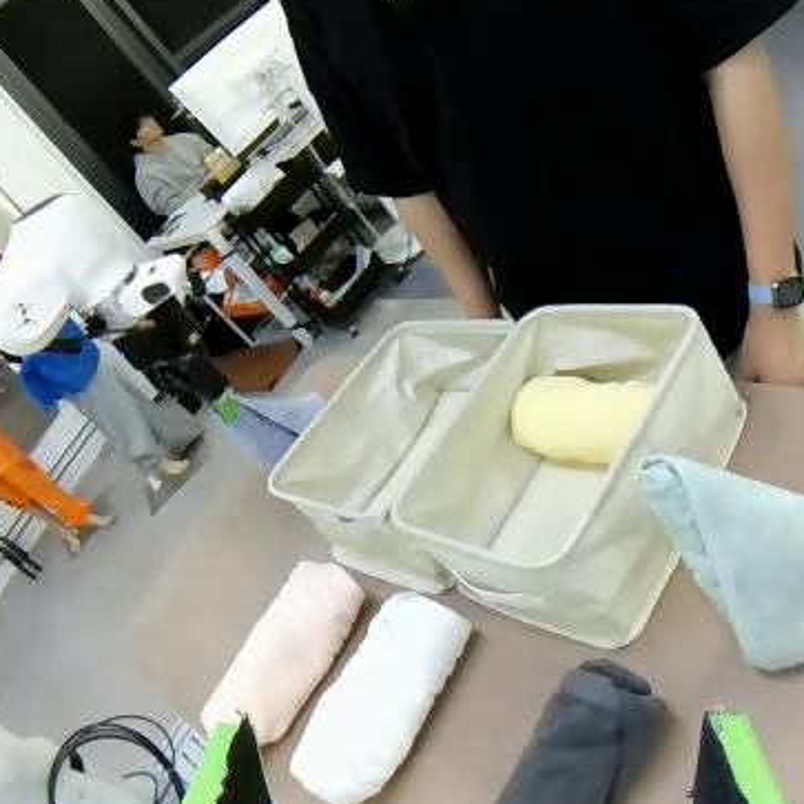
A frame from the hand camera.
* **line length the yellow towel @ (568, 419) to the white roll @ (366, 723):** 0.340 meters
* **width (the white roll @ (366, 723)):** 0.086 meters
* **the white roll @ (366, 723) major axis length:** 0.209 meters
